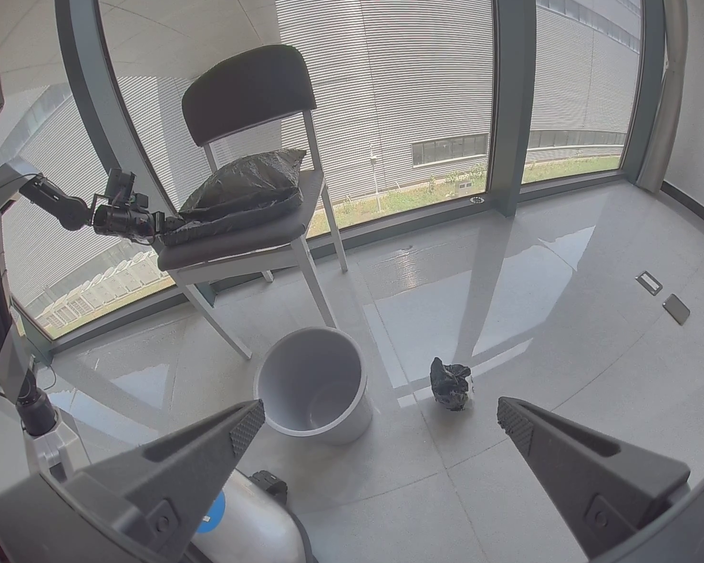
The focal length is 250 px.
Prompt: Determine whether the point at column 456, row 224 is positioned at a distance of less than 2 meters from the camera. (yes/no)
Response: yes

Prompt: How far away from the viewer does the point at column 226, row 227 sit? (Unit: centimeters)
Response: Around 47.5 centimeters.

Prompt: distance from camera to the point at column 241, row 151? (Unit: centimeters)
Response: Close to 73.9 centimeters.

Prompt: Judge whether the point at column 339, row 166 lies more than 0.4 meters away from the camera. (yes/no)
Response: yes

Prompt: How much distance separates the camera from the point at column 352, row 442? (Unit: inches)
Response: 22.0 inches, roughly.

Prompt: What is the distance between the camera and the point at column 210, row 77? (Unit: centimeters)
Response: 49.7 centimeters.

